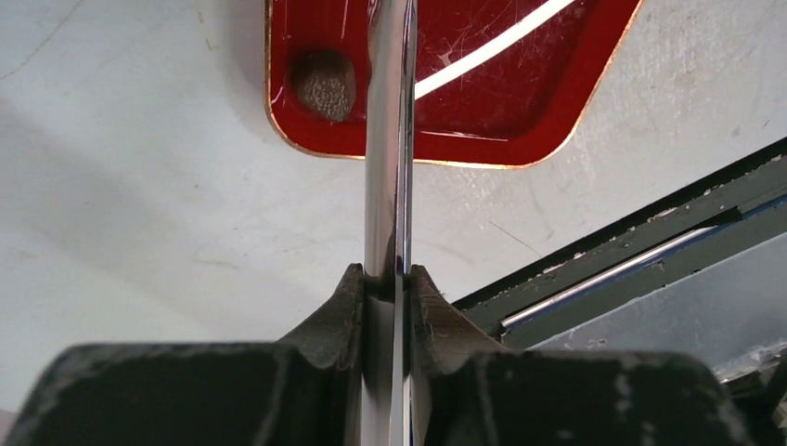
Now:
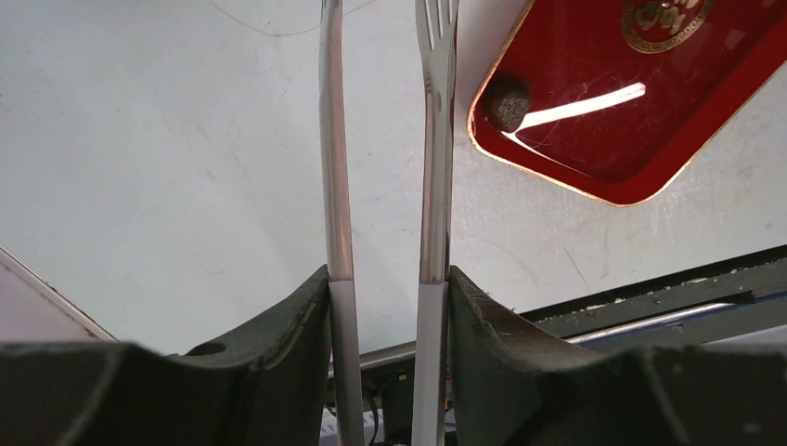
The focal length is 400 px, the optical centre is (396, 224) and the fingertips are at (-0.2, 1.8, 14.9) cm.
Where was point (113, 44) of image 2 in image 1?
out of view
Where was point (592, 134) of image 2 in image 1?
[460, 89]
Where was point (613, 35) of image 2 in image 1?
out of view
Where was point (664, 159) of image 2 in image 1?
[566, 94]
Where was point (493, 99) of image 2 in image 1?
[295, 90]
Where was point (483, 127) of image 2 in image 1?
[308, 126]
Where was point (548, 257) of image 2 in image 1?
[473, 234]
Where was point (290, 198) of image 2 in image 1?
[135, 253]
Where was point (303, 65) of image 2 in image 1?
[45, 111]
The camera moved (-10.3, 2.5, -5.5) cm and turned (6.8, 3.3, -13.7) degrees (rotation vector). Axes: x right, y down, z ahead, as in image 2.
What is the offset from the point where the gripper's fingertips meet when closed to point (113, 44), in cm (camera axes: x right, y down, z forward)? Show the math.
Match in image 1: out of view, so can't triangulate
Depth: about 21.8 cm
Right of the camera: about -15.6 cm
Down from the camera: about -9.9 cm
From the fingertips = (right, down, depth) - fingertips = (-15.6, -9.9, 21.8) - (-0.2, 1.8, 14.9) = (-15.4, -11.7, 6.9) cm
Would the fingertips close on that exact spot? no
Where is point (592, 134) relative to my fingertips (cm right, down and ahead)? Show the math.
Match in image 1: (460, 89)
Lens distortion: small
Corrected for the turn = (460, 89) rotated by (-6.8, -3.3, 13.7) degrees = (459, 156)
Parallax in x = 459 - 592 = -133 px
Pixels from centre = 459 - 396 = 63 px
Depth = (focal length * move right - pixels from centre * move ahead) / parallax = (400 * (-10.3) - 63 * (-5.5)) / (-133) = (-4120 - (-346.5)) / (-133) = -3773.5 / (-133) = 28.4 cm
Right of the camera = (x - centre x) * depth / focal length = (592 - 396) * 28.4 / 400 = 13.9 cm
Down from the camera = (y - centre y) * depth / focal length = (134 - 224) * 28.4 / 400 = -6.4 cm
From the fingertips = (right, down, depth) - fingertips = (13.9, -6.4, 28.4) - (-0.2, 1.8, 14.9) = (14.1, -8.2, 13.5) cm
Would the fingertips close on that exact spot? no
